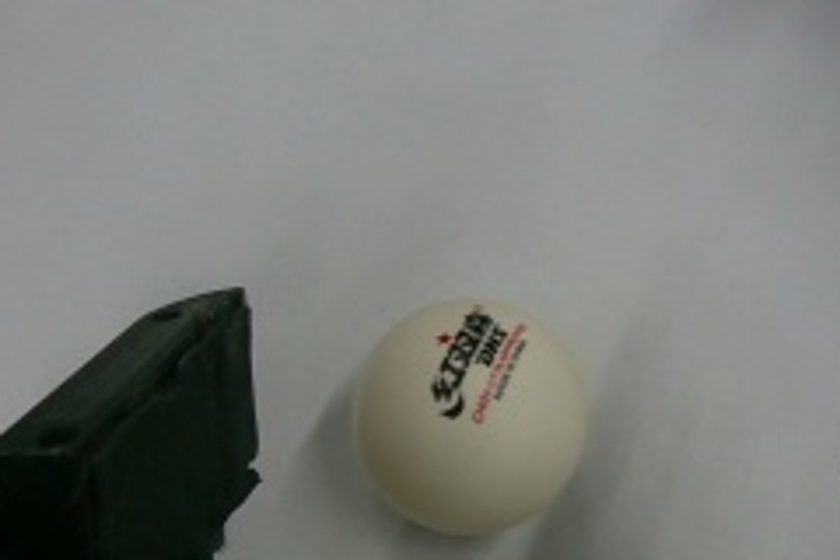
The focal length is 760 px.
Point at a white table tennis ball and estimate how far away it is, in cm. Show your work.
Pixel: (470, 390)
Opposite edges: (355, 418), (586, 418)
Size in pixels = 586 - 355 = 231 px
Actual size ≈ 3.8 cm
Distance = focal length × actual size / size in pixels = 760 × 3.8 / 231 = 12.5 cm
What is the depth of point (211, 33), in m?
0.20
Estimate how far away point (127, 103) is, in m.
0.18
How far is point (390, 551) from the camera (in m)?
0.14
